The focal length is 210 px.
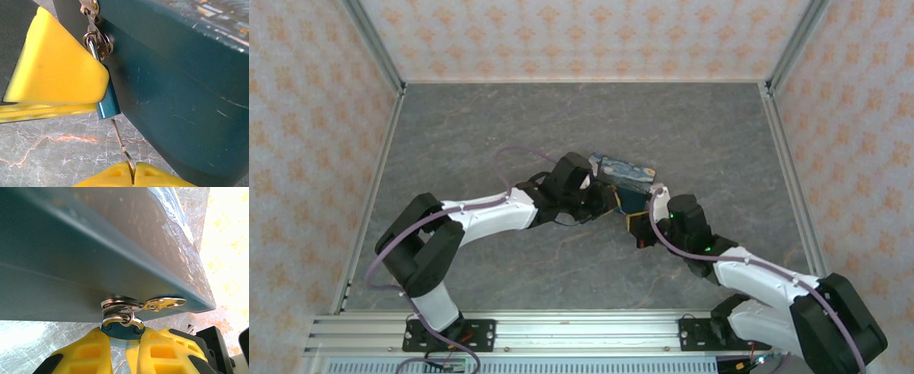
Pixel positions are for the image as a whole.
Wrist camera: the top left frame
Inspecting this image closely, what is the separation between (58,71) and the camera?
0.076m

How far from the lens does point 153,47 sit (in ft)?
0.226

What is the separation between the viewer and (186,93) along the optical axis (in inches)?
2.70

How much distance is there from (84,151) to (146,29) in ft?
0.544

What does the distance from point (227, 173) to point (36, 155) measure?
213mm

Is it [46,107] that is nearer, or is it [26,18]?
[26,18]

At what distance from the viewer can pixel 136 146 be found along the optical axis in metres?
0.182

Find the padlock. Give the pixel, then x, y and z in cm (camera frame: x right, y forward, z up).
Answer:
(109,107), at (-0.7, 9.6, -0.6)

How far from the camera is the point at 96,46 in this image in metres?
0.095

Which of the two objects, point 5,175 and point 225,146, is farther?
point 5,175

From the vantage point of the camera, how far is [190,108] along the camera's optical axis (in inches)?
2.77

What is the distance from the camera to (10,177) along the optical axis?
0.239 m

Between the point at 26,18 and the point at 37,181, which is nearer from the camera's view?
the point at 26,18

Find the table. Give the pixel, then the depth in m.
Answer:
[26, 145], 0.250 m

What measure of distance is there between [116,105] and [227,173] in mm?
54

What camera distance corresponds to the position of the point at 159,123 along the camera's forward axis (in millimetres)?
96

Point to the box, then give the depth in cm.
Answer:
(200, 103), 6.5 cm

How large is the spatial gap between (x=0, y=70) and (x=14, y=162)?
0.220 meters

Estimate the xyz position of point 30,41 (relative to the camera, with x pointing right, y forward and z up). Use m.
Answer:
(-0.031, 0.070, 0.017)

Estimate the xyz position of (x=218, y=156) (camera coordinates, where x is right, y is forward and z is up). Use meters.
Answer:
(0.034, 0.072, -0.023)

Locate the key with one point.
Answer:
(123,148)
